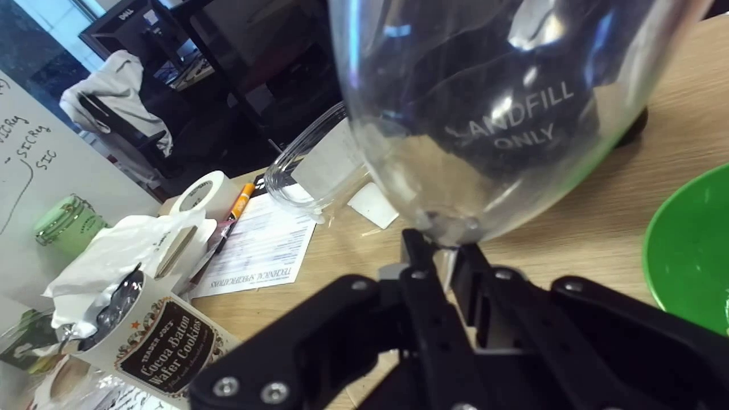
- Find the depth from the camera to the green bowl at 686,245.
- ~27.5 cm
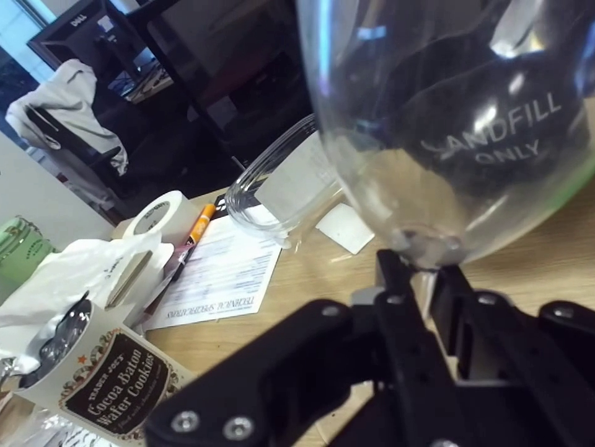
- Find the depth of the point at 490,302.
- ~12.3 cm
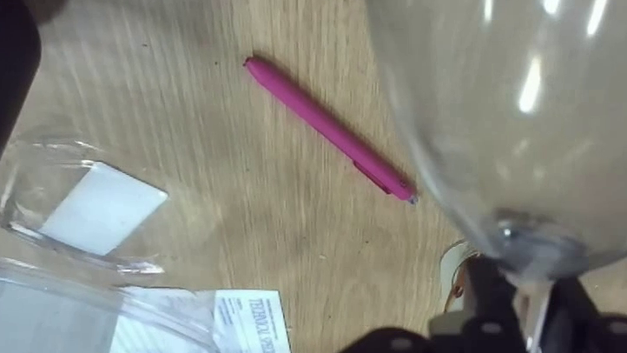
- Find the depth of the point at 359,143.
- ~38.6 cm
